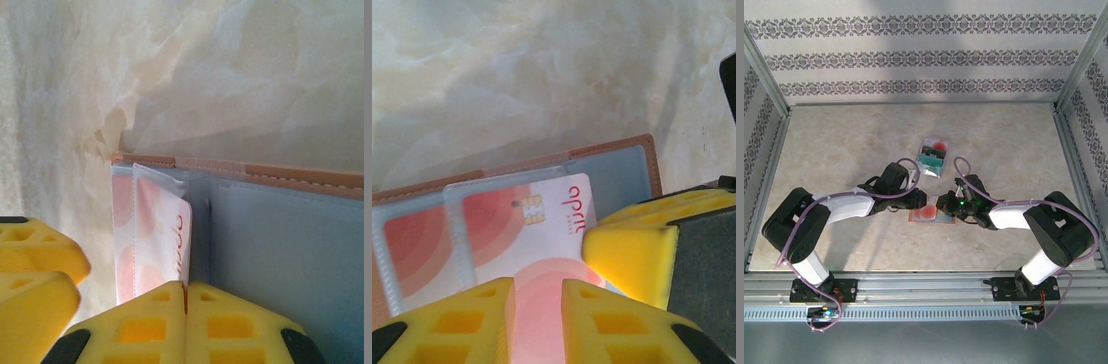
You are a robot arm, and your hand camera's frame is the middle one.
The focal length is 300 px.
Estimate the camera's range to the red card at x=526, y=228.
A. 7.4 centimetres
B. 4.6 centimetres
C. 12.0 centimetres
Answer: C.
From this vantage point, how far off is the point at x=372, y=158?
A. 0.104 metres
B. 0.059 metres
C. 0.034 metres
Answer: A.
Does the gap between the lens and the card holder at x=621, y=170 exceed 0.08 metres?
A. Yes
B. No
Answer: A.
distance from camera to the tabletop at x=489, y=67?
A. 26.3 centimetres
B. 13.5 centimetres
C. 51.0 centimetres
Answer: B.
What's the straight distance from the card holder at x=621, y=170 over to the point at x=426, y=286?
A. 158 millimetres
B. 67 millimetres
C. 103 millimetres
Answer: C.
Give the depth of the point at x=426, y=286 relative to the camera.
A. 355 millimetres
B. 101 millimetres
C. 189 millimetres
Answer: B.
